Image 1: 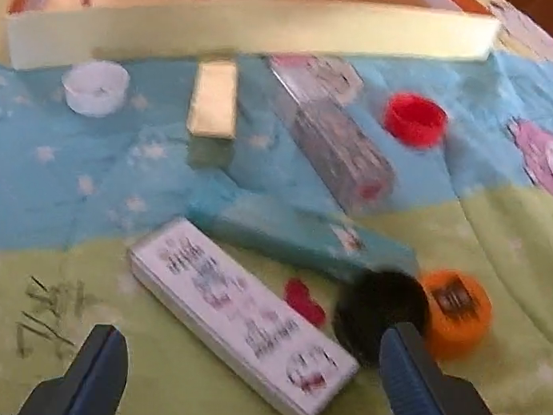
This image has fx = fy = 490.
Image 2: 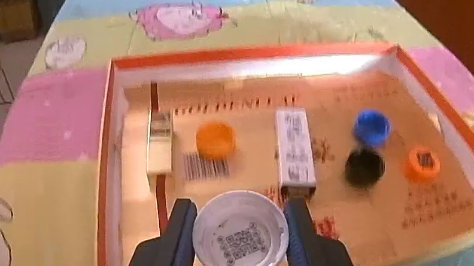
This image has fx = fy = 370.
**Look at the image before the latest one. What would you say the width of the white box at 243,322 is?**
2.6 centimetres

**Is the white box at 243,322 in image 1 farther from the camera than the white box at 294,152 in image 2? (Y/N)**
N

